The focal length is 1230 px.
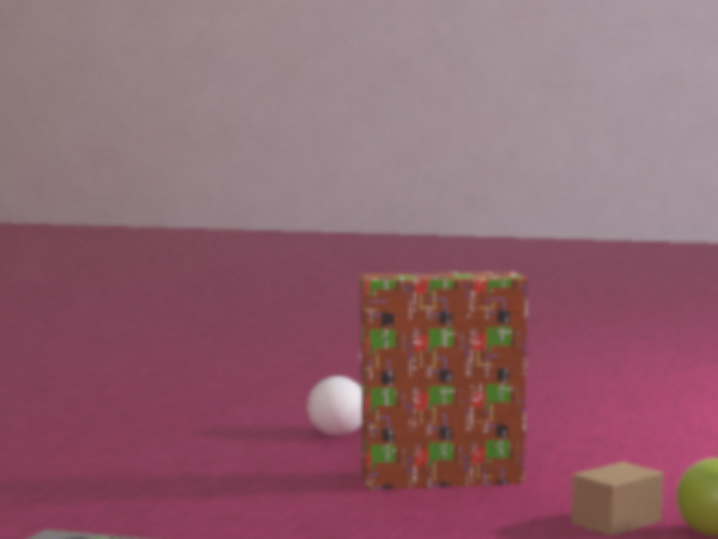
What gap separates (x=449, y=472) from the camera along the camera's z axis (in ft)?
4.09

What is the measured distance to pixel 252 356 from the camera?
2.02 meters

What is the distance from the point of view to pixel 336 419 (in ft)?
4.72

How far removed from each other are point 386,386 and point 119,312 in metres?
1.41

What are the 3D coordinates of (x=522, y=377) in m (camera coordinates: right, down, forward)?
(0.166, 0.111, 1.243)

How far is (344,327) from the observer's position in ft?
7.61

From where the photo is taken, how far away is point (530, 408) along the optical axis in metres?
1.61

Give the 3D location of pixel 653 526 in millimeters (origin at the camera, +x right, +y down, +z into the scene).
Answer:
(272, 238, 1107)

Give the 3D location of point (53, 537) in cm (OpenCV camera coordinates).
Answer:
(-26.0, 22.9, 105.0)

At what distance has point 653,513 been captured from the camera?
1115mm

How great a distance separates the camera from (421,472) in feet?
4.08

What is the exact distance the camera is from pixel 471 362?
4.056ft

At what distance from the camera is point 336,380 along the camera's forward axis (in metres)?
1.46
